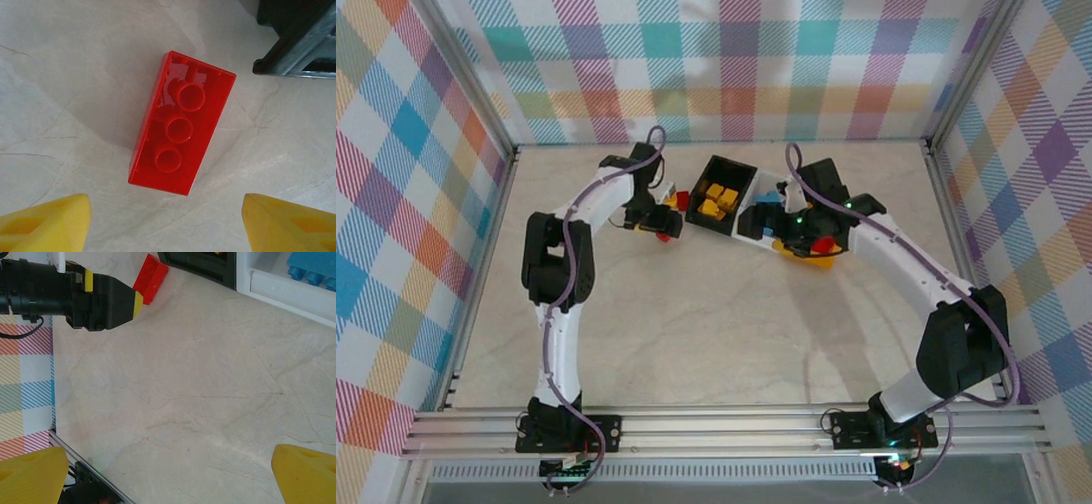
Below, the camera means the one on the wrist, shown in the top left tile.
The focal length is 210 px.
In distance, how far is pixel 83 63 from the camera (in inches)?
4.02

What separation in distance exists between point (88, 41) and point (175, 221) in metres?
0.120

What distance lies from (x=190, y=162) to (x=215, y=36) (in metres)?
0.066

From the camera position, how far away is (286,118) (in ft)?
0.414

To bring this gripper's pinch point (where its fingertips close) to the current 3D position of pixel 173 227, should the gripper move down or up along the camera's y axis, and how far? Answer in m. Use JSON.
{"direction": "down", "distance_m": 0.033}

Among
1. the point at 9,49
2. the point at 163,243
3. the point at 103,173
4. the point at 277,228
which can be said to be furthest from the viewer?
the point at 163,243

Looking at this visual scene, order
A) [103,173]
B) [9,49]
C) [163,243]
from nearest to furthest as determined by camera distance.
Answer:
[9,49], [103,173], [163,243]

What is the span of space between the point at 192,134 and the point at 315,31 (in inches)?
2.34

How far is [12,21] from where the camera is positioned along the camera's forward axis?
0.305ft

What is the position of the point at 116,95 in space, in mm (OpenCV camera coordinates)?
(-26, -17, 109)

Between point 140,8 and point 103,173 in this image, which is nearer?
point 140,8

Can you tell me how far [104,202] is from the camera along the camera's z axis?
126 millimetres

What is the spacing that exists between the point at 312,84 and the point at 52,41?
0.145 m

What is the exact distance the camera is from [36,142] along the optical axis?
0.110 metres

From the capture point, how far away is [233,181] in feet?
0.440

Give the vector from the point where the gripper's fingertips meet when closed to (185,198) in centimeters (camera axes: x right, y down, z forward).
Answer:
(1.3, 1.1, 4.0)

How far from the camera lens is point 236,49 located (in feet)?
0.360

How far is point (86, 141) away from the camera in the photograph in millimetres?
114

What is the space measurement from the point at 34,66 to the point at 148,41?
0.188 ft

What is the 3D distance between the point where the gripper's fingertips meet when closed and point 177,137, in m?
0.031

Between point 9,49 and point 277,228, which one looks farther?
point 9,49

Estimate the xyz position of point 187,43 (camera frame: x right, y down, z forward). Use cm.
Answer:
(1.2, -4.3, 10.6)

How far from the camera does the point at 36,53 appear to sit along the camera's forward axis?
98 millimetres

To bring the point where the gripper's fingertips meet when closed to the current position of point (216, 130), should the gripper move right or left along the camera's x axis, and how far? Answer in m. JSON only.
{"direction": "right", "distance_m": 0.030}

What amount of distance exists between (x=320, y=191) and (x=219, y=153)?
0.087 metres

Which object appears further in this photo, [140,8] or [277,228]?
[140,8]

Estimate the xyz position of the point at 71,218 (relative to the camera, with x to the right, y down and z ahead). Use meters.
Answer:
(-0.035, 0.034, 0.076)
